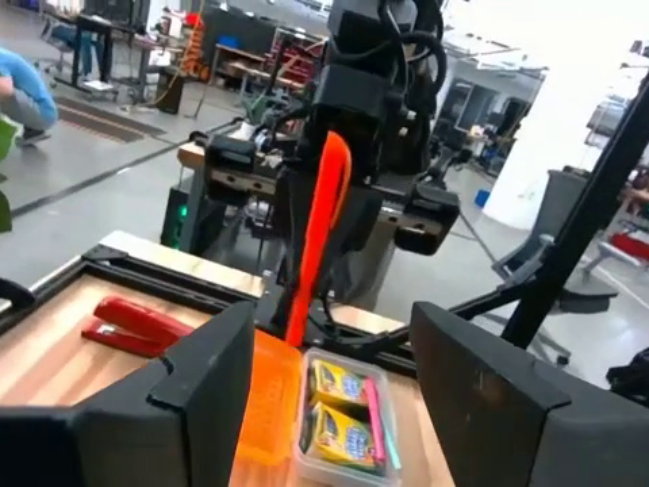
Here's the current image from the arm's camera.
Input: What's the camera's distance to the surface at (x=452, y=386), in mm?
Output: ~84 millimetres.
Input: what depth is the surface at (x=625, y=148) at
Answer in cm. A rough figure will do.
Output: ~60 centimetres.
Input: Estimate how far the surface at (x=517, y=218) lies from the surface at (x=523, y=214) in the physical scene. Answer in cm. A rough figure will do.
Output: ~9 centimetres.
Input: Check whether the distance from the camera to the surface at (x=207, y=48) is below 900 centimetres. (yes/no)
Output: Yes.
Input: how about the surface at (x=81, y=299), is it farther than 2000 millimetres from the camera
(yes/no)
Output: No.
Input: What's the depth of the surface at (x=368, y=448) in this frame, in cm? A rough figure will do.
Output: ~58 centimetres.
